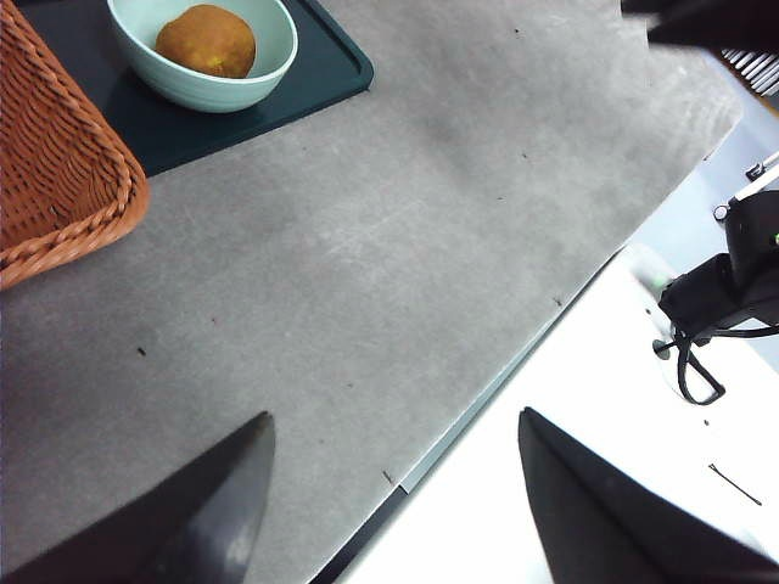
If this photo were rotated 360 degrees, which side would the brown oval fruit be on, left or right?
Left.
Assuming x increases rightward, does the teal-green bowl at (139, 18) have a smaller x-coordinate than the image's centre pixel?
Yes.
If this image were spun half a turn, would the gripper appear left of the brown oval fruit?
Yes.
